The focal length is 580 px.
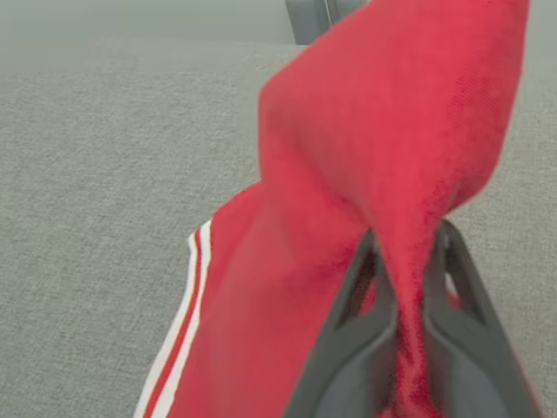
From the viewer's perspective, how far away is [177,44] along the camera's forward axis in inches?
20.07

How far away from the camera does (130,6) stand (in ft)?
2.877

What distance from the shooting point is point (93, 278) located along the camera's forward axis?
1.078 feet

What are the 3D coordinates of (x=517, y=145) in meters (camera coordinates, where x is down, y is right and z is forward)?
(-0.037, 0.139, 0.322)

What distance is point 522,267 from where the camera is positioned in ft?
0.872

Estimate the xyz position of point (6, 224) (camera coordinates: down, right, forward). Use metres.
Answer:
(0.009, -0.157, 0.375)

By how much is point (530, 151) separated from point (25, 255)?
291 mm

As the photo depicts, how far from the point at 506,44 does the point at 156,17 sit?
843 mm

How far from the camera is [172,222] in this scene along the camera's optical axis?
34.1cm

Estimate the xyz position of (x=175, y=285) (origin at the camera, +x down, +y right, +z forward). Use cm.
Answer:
(3.9, -5.1, 31.2)

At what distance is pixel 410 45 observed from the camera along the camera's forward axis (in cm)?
10.5

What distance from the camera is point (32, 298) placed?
0.331 m

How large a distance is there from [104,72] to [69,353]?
25.4 centimetres

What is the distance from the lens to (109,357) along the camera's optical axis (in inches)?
11.60

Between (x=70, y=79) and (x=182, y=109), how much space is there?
0.118 metres

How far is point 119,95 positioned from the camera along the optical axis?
44.9cm
